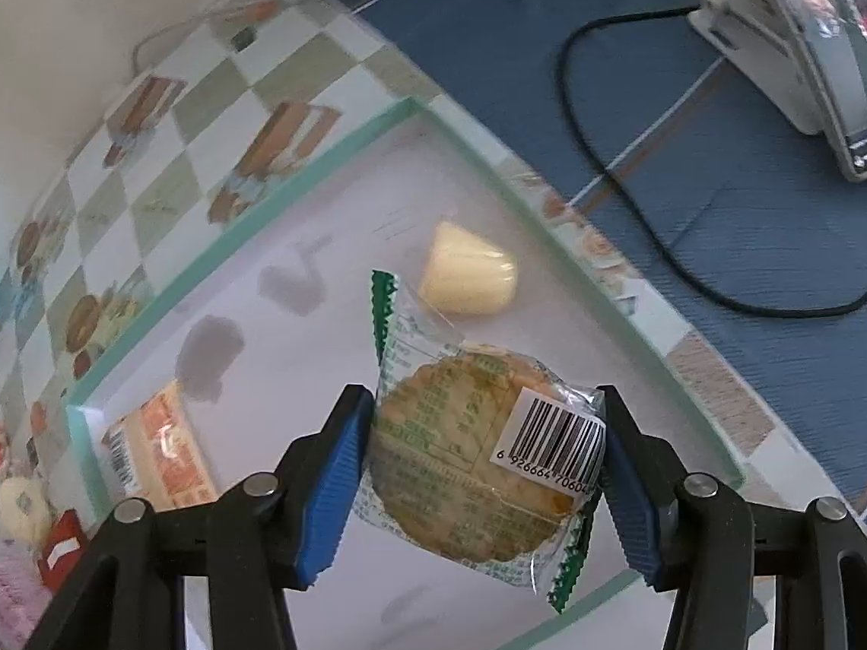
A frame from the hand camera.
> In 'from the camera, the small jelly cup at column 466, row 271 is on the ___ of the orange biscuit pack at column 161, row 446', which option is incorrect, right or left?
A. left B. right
A
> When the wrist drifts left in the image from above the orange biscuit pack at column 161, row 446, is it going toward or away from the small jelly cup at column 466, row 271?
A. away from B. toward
A
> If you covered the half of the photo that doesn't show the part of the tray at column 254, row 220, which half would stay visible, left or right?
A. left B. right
A
